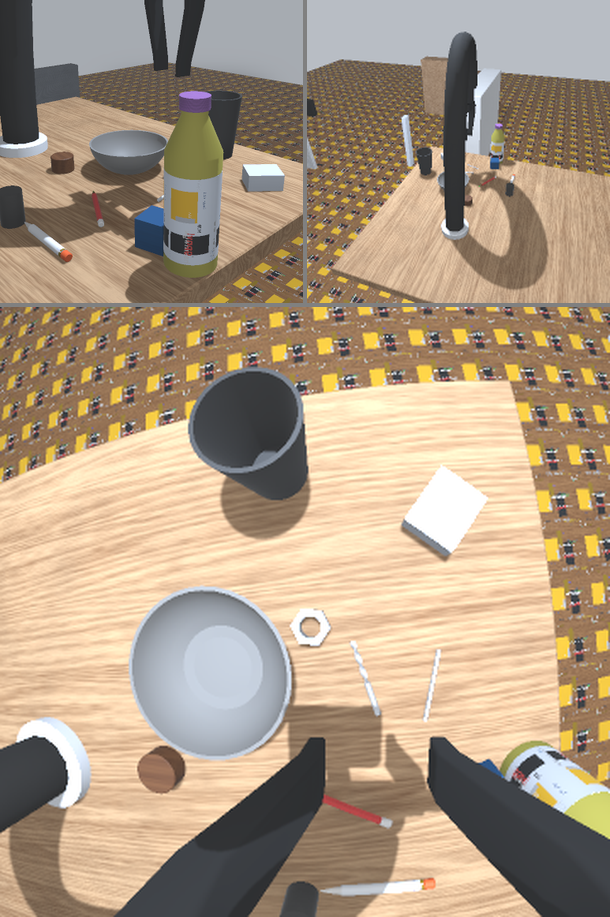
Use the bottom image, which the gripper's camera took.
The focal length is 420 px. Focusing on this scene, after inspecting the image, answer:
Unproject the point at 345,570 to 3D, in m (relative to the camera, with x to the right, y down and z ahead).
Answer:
(0.030, -0.032, 0.320)

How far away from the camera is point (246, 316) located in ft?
4.06

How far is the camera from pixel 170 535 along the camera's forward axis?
33.9cm

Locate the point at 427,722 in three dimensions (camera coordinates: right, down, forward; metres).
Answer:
(0.095, 0.088, 0.313)

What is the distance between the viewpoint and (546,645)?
0.30 metres

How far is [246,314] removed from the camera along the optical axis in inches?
48.69

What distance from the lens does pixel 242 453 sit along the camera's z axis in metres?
0.30

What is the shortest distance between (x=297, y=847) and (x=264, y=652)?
6.97 inches

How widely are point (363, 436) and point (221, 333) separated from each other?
1304mm

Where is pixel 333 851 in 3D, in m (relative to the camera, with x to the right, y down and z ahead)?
(0.020, 0.208, 0.326)

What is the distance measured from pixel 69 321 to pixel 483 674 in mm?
2058

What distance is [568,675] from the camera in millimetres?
1117

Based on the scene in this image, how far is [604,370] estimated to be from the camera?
41.98 inches

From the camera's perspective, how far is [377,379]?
3.877 ft

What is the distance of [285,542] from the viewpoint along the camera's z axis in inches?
12.83
